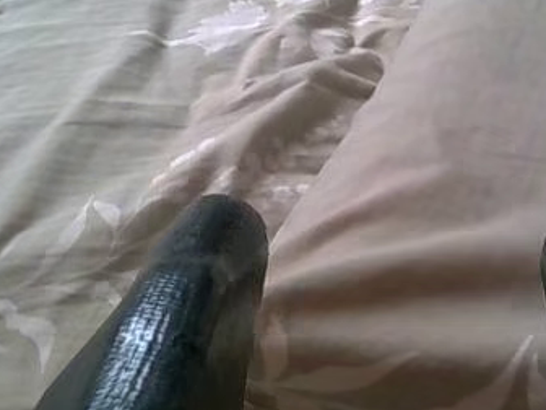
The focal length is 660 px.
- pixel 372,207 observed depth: 23.7 cm
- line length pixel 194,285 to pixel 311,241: 16.2 cm
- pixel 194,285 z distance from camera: 7.3 cm
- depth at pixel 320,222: 24.0 cm
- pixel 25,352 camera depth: 33.8 cm
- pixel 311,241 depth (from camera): 23.4 cm
